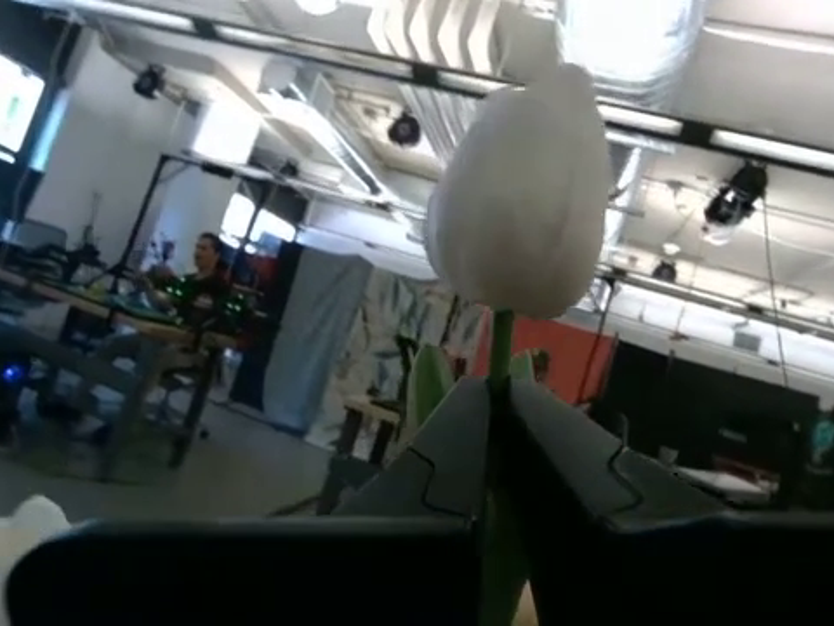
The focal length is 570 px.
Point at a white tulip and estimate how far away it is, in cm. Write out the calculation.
Location: (522, 188)
Endpoints: (502, 310), (538, 80)
Size in the image = √((538 − 502)² + (310 − 80)²) = 233 px
True size ≈ 4.3 cm
Depth = focal length × true size ÷ size in the image = 570 × 4.3 ÷ 233 = 10.5 cm
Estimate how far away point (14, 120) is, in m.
4.506
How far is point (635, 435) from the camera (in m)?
2.875
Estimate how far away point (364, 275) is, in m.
5.357
